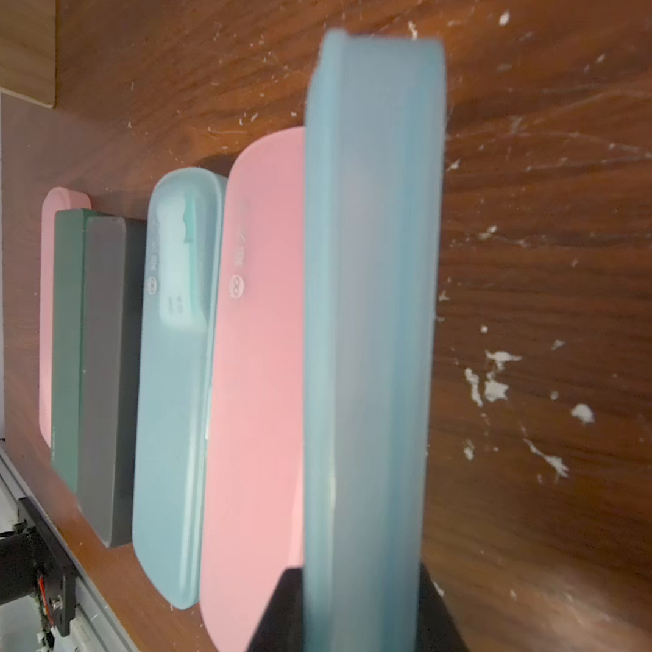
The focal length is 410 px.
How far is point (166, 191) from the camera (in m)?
0.22
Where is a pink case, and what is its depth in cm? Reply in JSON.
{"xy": [253, 500], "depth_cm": 17.6}
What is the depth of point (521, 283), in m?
0.12
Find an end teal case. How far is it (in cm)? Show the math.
Pixel: (184, 219)
Edges: (160, 592), (189, 168)
Span in pixels = √((189 − 160)² + (592 − 168)²) = 425 px
Physical span ≈ 21.7 cm
Depth = focal length × physical span / span in pixels = 410 × 21.7 / 425 = 20.9 cm
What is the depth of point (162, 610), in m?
0.27
